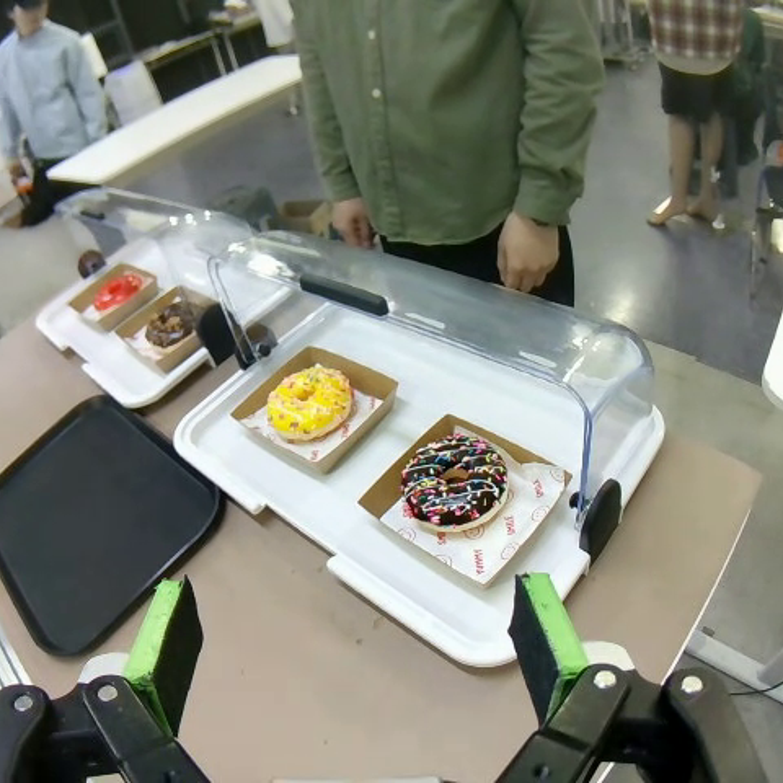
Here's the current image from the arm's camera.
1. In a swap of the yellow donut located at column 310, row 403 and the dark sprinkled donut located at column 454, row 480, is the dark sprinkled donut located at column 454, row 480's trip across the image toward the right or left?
left
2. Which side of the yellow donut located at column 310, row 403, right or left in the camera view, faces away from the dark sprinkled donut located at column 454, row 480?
left
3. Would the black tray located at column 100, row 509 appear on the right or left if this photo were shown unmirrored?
left
